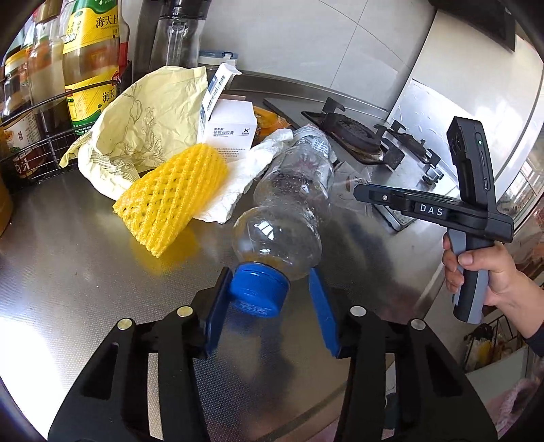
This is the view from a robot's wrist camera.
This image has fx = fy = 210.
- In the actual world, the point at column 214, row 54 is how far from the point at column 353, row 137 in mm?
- 319 mm
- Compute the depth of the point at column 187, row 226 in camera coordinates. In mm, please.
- 166 mm
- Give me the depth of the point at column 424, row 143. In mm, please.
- 676 mm
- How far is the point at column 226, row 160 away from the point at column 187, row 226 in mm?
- 67 mm
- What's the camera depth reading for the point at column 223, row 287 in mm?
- 91 mm
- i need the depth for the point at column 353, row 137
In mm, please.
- 373 mm
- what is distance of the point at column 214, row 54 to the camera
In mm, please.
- 294 mm
